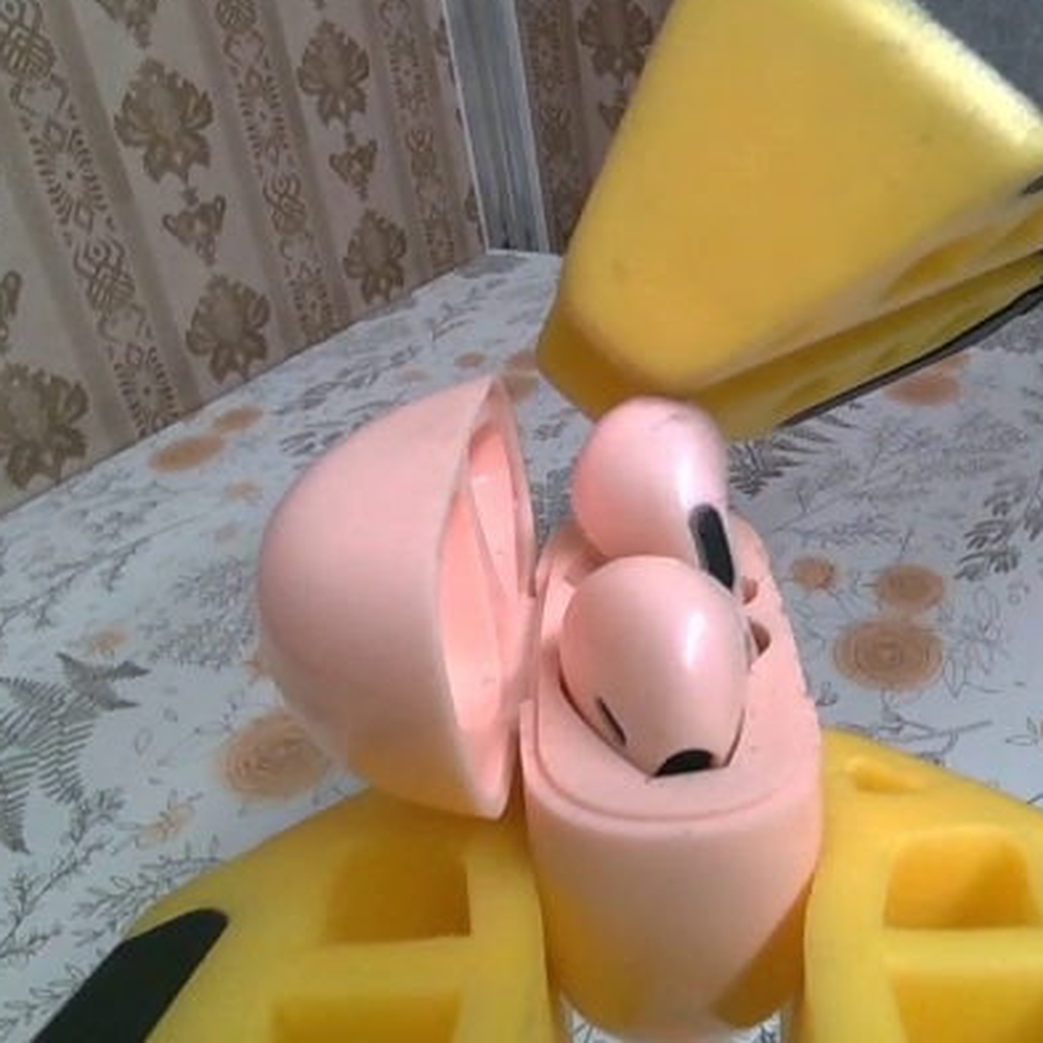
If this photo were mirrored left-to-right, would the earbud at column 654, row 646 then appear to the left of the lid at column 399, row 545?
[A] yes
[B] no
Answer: A
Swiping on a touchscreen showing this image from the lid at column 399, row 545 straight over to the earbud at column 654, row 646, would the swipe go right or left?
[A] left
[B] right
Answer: B
